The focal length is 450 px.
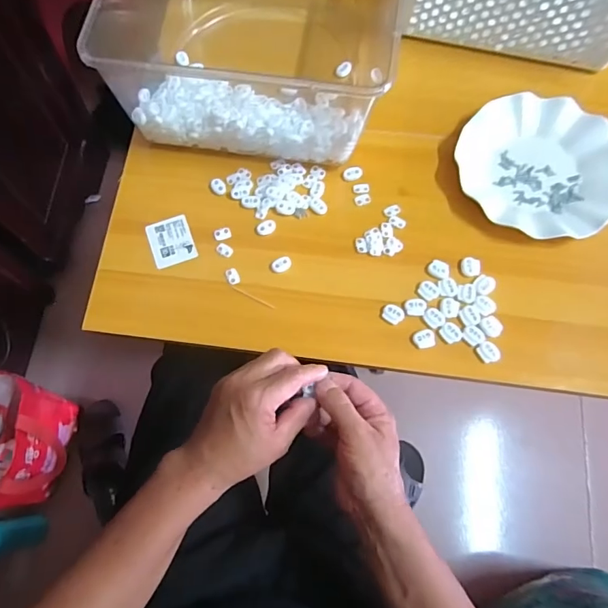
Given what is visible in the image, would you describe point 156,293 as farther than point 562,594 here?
No

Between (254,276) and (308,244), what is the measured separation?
0.239 feet

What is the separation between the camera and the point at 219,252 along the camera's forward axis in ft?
1.682

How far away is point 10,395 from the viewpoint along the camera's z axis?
75.1 centimetres

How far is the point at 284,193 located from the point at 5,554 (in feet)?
2.803

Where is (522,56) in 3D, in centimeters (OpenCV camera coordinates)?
(27.0, -30.8, 62.0)

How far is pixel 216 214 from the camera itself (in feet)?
1.747

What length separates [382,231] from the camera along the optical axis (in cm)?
53.2

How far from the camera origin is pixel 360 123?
1.623ft

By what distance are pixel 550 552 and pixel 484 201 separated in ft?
2.700

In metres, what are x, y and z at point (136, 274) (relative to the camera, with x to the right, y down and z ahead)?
(-0.191, -0.032, 0.493)

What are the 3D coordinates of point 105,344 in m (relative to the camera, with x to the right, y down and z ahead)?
(-0.423, 0.088, 0.908)

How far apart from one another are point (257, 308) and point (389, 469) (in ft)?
0.720

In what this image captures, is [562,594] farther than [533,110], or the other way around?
[562,594]

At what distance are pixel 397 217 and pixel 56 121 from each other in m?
0.735

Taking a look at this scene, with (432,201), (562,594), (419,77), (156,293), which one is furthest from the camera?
(562,594)

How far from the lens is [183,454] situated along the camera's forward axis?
1.196ft

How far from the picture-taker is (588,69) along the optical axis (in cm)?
62.0

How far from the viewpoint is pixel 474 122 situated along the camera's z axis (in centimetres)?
55.7

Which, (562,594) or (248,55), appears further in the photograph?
(562,594)

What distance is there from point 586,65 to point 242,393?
0.597 metres

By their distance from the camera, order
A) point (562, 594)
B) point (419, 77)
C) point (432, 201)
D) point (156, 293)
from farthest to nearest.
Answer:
point (562, 594)
point (419, 77)
point (432, 201)
point (156, 293)

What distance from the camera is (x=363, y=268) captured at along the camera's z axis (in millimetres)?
516
